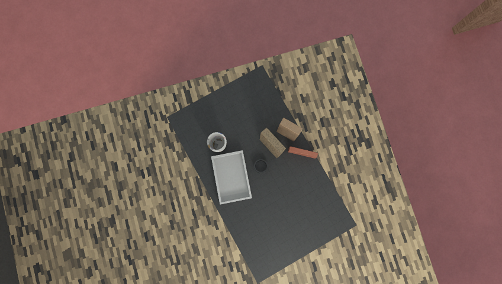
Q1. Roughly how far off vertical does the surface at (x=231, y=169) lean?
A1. 90°.

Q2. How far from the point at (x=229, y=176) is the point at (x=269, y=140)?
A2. 7.8 inches.

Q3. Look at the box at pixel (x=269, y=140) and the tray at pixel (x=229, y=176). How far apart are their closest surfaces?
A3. 2.5 inches.

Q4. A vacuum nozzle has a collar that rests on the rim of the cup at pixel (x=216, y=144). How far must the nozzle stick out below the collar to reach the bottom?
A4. 3.1 inches.

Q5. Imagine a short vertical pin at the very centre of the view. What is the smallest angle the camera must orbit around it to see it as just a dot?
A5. 8°.

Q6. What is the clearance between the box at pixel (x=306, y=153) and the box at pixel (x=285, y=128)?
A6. 0.9 inches.

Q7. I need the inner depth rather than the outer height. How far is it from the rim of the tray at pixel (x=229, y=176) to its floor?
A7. 0.8 inches.

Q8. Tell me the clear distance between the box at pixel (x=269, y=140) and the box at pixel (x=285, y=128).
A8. 1.4 inches.

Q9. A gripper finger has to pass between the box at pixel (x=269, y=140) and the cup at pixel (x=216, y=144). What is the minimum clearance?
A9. 3.9 inches.

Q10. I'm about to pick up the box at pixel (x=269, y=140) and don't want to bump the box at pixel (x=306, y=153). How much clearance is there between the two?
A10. 0.7 inches.

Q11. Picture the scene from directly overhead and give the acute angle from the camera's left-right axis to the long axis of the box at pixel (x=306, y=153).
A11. 13°.

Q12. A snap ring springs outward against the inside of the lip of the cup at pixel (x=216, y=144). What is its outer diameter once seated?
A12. 1.8 inches.

